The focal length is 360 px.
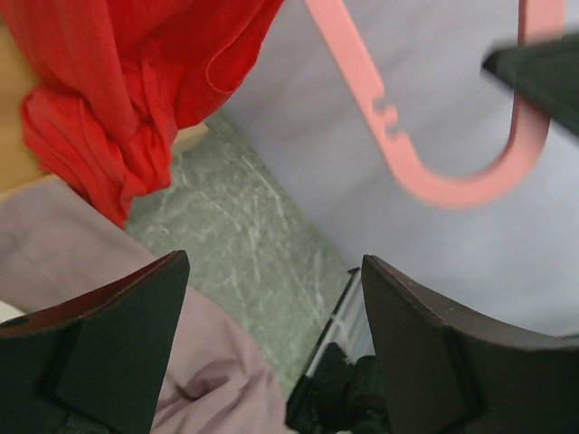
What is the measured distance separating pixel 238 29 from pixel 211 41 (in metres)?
0.032

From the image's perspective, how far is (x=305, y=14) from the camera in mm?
542

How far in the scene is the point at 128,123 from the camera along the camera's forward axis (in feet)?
1.095

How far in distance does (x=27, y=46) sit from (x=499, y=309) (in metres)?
0.787

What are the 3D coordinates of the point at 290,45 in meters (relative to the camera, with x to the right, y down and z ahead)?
(0.004, -0.283, 0.573)

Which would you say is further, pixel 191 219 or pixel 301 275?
pixel 301 275

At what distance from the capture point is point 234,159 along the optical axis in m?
0.612

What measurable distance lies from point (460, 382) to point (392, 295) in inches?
1.66

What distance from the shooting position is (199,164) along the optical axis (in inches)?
21.72

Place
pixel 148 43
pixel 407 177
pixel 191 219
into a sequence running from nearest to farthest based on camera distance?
pixel 407 177 < pixel 148 43 < pixel 191 219

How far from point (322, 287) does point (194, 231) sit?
0.258 metres

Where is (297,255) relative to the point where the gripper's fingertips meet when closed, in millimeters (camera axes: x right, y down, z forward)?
(21, 45, 470)

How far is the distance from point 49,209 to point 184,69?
0.189 m

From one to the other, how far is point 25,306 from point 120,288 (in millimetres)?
295

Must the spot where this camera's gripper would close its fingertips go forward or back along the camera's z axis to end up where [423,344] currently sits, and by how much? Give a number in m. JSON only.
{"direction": "back", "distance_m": 0.068}

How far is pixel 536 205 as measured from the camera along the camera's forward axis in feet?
1.761

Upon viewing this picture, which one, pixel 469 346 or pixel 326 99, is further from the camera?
pixel 326 99

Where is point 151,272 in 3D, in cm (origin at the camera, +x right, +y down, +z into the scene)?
(-4.4, 1.7, 11.4)

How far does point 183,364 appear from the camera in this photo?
39.5 centimetres

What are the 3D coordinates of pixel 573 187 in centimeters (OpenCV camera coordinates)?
(41.4, -4.6, 50.8)

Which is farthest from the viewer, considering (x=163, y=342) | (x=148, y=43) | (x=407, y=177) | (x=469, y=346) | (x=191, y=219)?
(x=191, y=219)

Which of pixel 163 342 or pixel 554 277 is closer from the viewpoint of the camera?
pixel 163 342

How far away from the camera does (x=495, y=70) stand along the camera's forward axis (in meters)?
0.158

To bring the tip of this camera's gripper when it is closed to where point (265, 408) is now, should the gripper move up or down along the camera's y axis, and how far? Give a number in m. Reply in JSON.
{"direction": "down", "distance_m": 0.193}

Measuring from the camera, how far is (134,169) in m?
0.356

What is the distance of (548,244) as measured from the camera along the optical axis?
0.558 meters

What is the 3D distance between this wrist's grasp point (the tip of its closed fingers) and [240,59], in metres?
0.258
